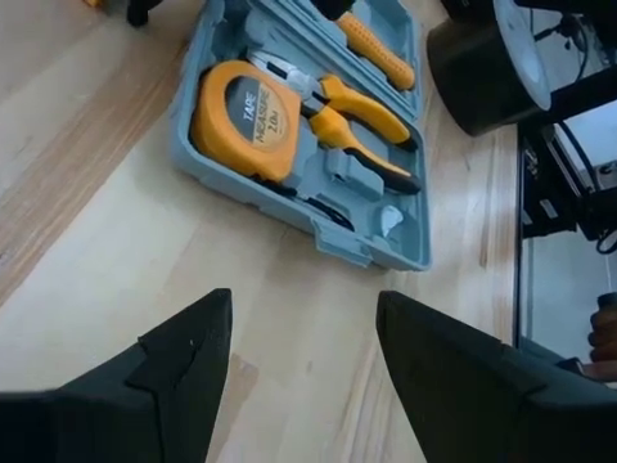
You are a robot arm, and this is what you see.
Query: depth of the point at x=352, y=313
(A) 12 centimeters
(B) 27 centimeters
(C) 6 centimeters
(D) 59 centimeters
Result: B
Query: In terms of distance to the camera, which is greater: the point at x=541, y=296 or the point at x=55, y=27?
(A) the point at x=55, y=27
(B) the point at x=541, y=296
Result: B
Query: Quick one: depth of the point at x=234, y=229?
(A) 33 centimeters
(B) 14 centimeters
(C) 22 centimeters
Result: C
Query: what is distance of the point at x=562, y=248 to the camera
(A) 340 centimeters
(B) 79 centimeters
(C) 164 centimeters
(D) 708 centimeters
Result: A
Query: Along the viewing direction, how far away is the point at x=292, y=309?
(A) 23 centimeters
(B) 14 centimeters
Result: A
